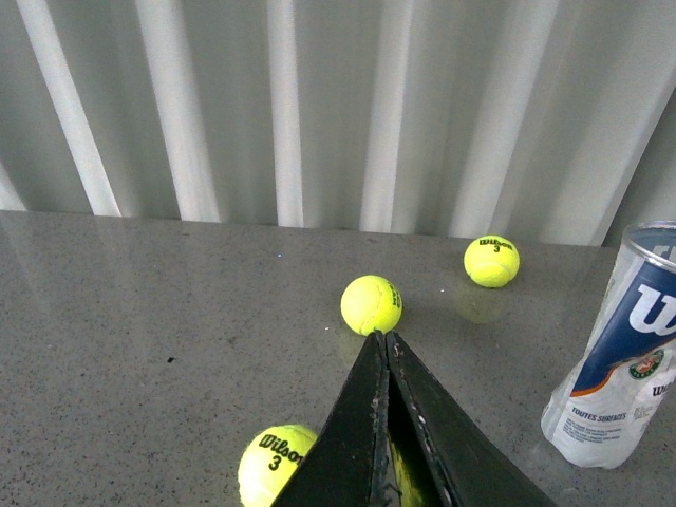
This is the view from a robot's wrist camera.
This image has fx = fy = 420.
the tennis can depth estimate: 28.2 cm.
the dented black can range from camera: Dented black can not found.
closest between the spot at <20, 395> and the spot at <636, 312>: The spot at <636, 312>.
